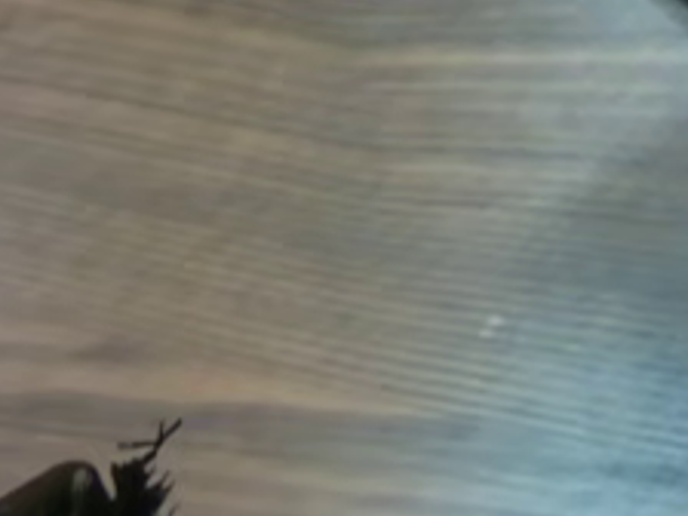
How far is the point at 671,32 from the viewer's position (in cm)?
15.4

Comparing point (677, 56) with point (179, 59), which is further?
point (179, 59)

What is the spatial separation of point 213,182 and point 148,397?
57 millimetres

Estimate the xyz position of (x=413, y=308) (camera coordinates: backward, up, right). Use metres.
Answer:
(-0.197, -0.010, 0.014)

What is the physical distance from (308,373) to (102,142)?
0.214ft

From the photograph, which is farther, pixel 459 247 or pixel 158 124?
pixel 158 124

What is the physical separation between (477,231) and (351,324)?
3.6cm

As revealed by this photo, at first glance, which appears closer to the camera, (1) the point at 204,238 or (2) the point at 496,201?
(2) the point at 496,201

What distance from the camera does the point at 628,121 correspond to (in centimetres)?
16.3

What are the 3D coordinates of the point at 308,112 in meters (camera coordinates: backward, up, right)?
(-0.196, 0.028, -0.006)

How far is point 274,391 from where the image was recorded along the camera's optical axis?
0.728ft

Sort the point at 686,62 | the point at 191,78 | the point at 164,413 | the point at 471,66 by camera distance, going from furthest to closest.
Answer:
the point at 164,413 → the point at 191,78 → the point at 471,66 → the point at 686,62

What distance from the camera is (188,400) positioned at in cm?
23.5

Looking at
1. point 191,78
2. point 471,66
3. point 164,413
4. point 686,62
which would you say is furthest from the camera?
point 164,413

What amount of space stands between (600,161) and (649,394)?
44 mm

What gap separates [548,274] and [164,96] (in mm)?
87

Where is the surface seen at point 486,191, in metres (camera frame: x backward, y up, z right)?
(-0.181, 0.012, 0.026)

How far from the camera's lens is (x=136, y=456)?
0.249 m

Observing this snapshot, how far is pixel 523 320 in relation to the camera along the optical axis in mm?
186

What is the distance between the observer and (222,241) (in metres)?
0.216

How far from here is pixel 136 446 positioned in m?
0.248

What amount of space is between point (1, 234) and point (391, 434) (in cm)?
10.3

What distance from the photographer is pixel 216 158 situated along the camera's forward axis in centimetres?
21.0
